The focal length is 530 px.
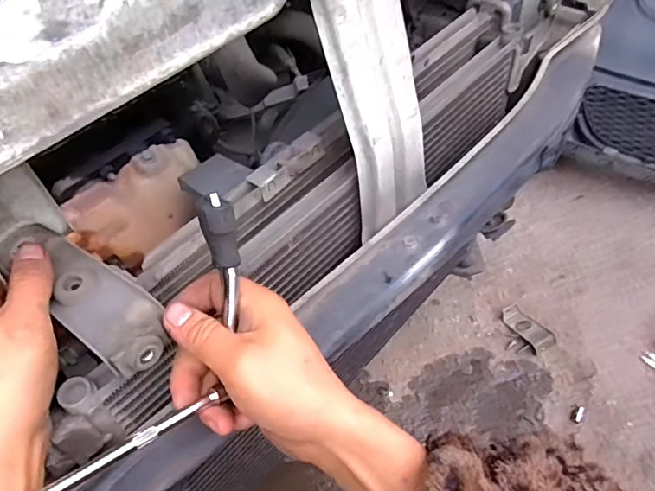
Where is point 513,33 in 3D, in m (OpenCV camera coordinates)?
(0.186, -0.212, 0.559)

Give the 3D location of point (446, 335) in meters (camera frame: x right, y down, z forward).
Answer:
(0.230, 0.176, 1.026)

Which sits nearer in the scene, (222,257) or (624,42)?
(222,257)

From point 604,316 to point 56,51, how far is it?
3.395 feet

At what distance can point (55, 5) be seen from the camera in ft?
0.824

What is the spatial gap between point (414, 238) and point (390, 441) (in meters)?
0.218

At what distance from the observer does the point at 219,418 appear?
299mm

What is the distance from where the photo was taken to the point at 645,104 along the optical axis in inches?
51.98

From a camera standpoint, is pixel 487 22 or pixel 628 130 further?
pixel 628 130

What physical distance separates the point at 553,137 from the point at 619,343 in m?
0.575

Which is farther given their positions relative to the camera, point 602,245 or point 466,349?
point 602,245

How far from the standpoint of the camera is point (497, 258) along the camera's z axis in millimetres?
1133

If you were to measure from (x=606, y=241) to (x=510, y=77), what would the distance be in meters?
0.697

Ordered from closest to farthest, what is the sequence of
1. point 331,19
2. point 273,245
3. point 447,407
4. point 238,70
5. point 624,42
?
point 331,19 → point 273,245 → point 238,70 → point 447,407 → point 624,42

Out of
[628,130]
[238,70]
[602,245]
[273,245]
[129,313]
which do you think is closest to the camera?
[129,313]

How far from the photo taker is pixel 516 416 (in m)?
0.918

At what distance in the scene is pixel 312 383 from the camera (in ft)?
0.920

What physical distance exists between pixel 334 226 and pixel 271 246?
72 mm

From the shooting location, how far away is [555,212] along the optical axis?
121.0 centimetres

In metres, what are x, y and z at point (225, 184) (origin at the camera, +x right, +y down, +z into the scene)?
(-0.083, -0.049, 0.435)

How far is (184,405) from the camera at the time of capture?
0.302 m

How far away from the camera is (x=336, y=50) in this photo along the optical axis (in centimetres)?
36.6

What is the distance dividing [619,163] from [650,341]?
1.449 feet
